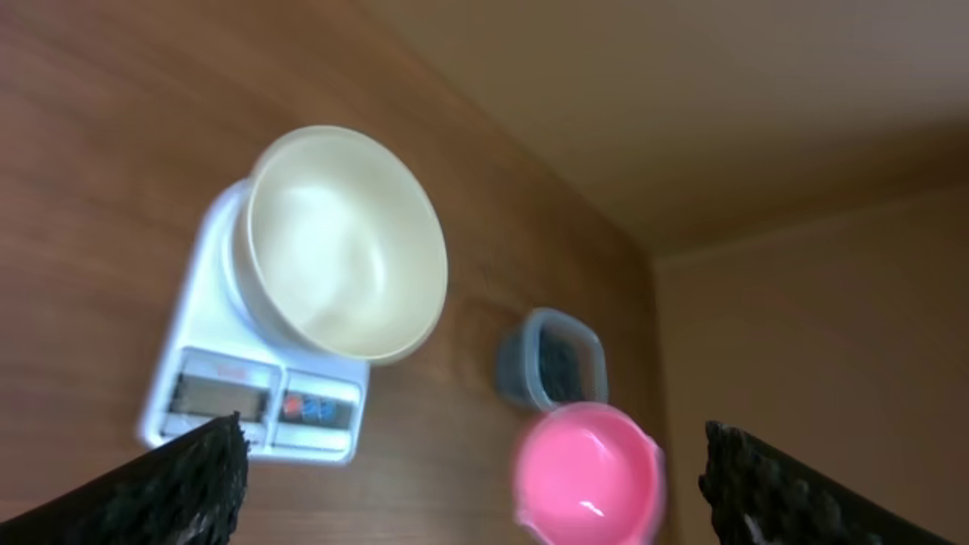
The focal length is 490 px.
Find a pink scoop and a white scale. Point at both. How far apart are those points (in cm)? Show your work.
Pink scoop: at (597, 507), depth ≈ 25.7 cm
White scale: at (294, 388), depth ≈ 36.5 cm
Offset in the image plane ≈ 20.5 cm
Depth offset = 36.5 − 25.7 = 10.8 cm
Distance = √(offset in the image plane² + depth offset²) = √(20.5² + 10.8²) = 23.2 cm
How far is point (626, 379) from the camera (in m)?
0.84
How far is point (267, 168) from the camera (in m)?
0.30
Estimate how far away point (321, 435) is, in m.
0.38
